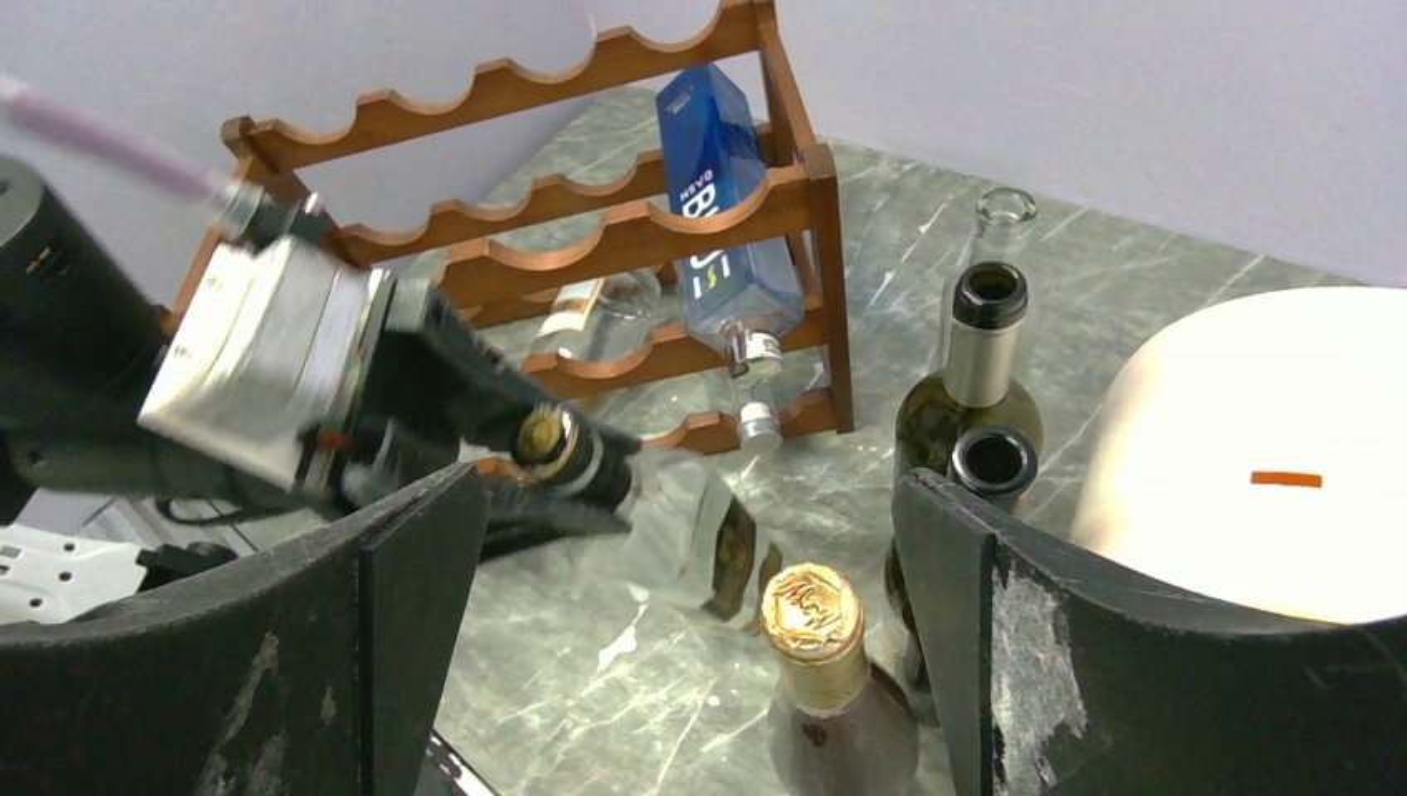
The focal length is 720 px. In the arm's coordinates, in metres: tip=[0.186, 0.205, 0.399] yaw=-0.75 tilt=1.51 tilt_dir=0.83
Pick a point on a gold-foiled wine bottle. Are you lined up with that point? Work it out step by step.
Gold-foiled wine bottle: at (842, 728)
Where the gripper would land if lowered straight down: (820, 784)
Error right in the picture ≈ 0.023 m
Error up in the picture ≈ -0.017 m (as if seen from straight overhead; perspective puts the point's pixel above the landing spot)
Picture right, in the arm's axes = (cos(yaw), sin(yaw)) = (cos(-0.75), sin(-0.75)) = (0.732, -0.682)
Picture up, in the arm's axes = (-sin(yaw), cos(yaw)) = (0.682, 0.732)
Move = error right × picture right + error up × picture up = 0.023 × (0.732, -0.682) + (-0.017) × (0.682, 0.732) = (0.005, -0.028) m
New position = tip + move = (0.186, 0.205) + (0.005, -0.028) = (0.191, 0.177) m
Length of the move = √(0.005² + (-0.028)²) = 0.028 m
Lined up (within 0.02 m)? 0.028 ≥ 0.02, so no
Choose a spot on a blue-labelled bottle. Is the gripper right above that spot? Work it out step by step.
Blue-labelled bottle: at (740, 286)
Where the gripper would land if lowered straight down: (820, 784)
Error right in the picture ≈ -0.015 m
Error up in the picture ≈ 0.245 m
Picture right, in the arm's axes = (cos(yaw), sin(yaw)) = (cos(-0.75), sin(-0.75)) = (0.732, -0.682)
Picture up, in the arm's axes = (-sin(yaw), cos(yaw)) = (0.682, 0.732)
Move = error right × picture right + error up × picture up = -0.015 × (0.732, -0.682) + 0.245 × (0.682, 0.732) = (0.156, 0.190) m
New position = tip + move = (0.186, 0.205) + (0.156, 0.190) = (0.342, 0.395) m
Length of the move = √(0.156² + 0.190²) = 0.246 m
Lined up (within 0.02 m)? 0.246 ≥ 0.02, so no
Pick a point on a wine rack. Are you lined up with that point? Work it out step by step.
Wine rack: at (510, 277)
Where the gripper would land if lowered straight down: (820, 784)
Error right in the picture ≈ -0.147 m
Error up in the picture ≈ 0.236 m
Picture right, in the arm's axes = (cos(yaw), sin(yaw)) = (cos(-0.75), sin(-0.75)) = (0.732, -0.682)
Picture up, in the arm's axes = (-sin(yaw), cos(yaw)) = (0.682, 0.732)
Move = error right × picture right + error up × picture up = -0.147 × (0.732, -0.682) + 0.236 × (0.682, 0.732) = (0.053, 0.273) m
New position = tip + move = (0.186, 0.205) + (0.053, 0.273) = (0.239, 0.478) m
Length of the move = √(0.053² + 0.273²) = 0.278 m
Lined up (within 0.02 m)? 0.278 ≥ 0.02, so no
